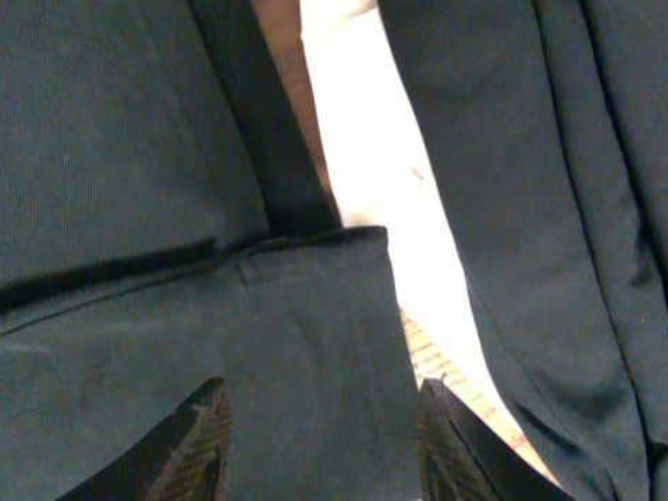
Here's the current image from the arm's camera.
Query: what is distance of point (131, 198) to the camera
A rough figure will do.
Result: 15 cm
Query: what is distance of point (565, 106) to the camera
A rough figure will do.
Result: 14 cm
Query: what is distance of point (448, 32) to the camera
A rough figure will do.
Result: 13 cm
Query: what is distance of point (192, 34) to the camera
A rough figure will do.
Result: 14 cm
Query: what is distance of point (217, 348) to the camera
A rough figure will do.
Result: 16 cm
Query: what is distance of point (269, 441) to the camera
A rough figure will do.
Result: 17 cm
